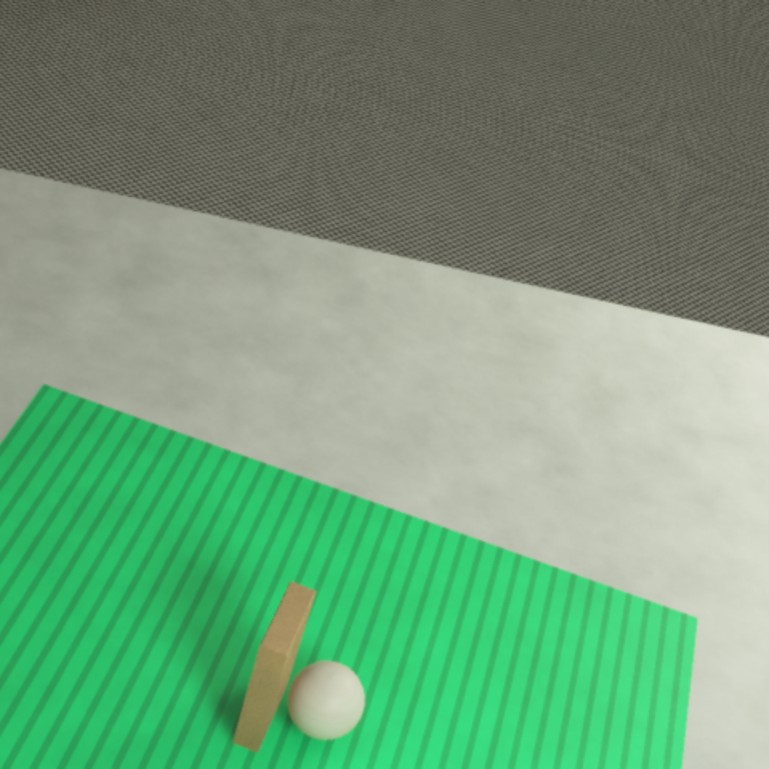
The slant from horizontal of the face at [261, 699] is 90 degrees.
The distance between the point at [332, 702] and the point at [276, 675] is 2.6 inches.
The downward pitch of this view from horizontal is 41 degrees.
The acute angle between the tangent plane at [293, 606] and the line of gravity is 90 degrees.
